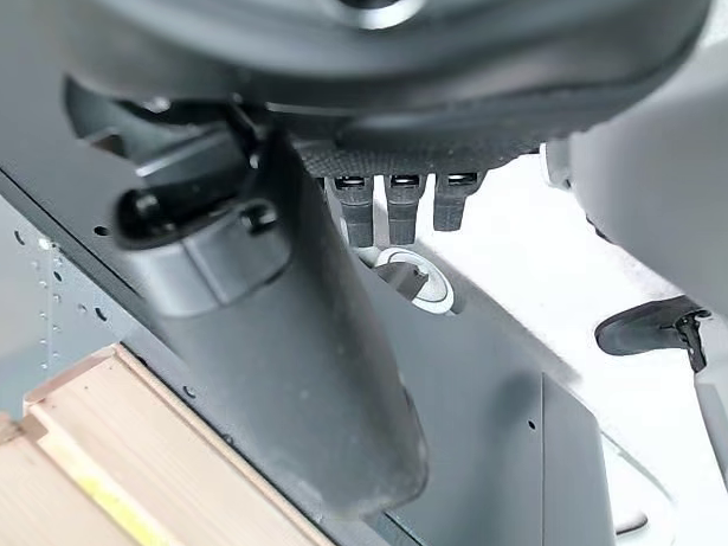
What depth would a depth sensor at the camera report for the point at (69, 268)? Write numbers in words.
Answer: Twenty-eight centimetres.
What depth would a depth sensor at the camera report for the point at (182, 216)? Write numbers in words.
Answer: Six centimetres.
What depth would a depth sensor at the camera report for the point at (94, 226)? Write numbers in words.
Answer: Thirty-one centimetres.
